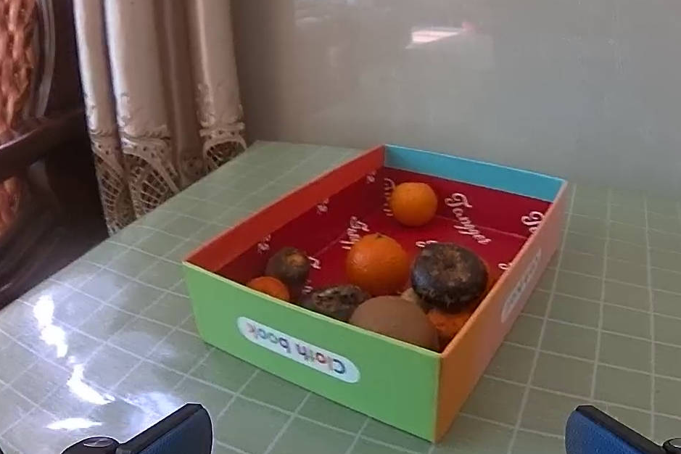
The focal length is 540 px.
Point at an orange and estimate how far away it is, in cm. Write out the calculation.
Pixel: (413, 201)
Edge pixels: (389, 204), (437, 204)
Size in the image = 437 - 389 = 48 px
Actual size ≈ 4.0 cm
Distance from the camera = focal length × actual size / size in the image = 540 × 4.0 / 48 = 45.0 cm
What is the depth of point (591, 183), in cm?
54.7
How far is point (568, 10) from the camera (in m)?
0.520
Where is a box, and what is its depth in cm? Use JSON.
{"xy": [497, 212], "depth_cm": 45.2}
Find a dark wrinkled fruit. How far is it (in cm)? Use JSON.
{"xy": [449, 277], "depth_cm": 31.0}
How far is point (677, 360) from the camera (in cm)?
31.7
